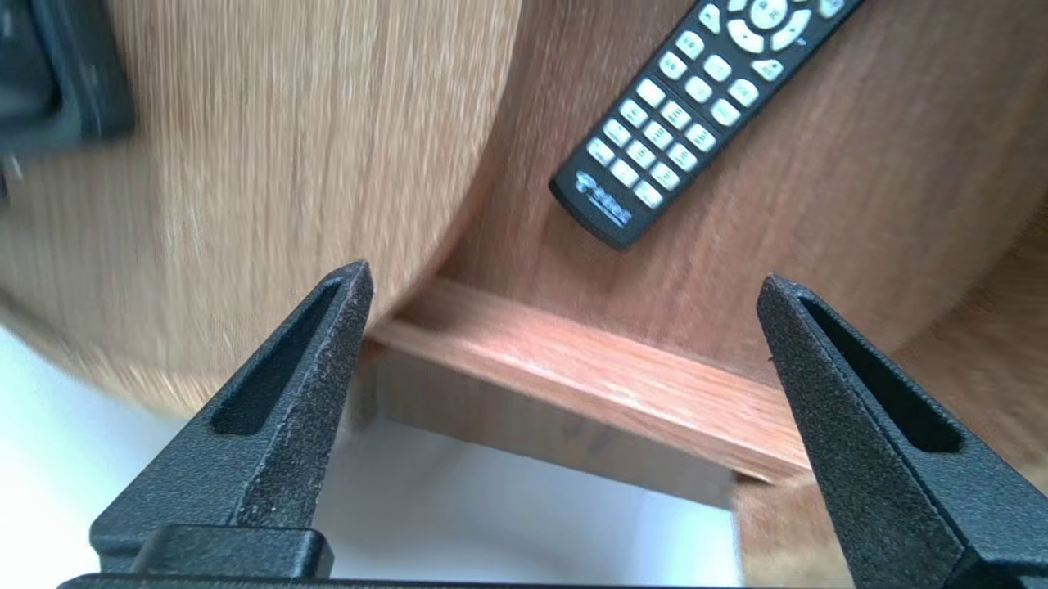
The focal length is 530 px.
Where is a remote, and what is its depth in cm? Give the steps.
Position in the image: (740, 43)
Edge pixels: (656, 51), (739, 128)
Apparent size = sqrt((739 - 656)**2 + (128 - 51)**2) = 113 px
Real size ~ 5.0 cm
Depth = focal length * real size / apparent size = 530 * 5.0 / 113 = 23.5 cm
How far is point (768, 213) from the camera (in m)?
0.25
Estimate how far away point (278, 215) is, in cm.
23.2
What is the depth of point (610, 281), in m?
0.29
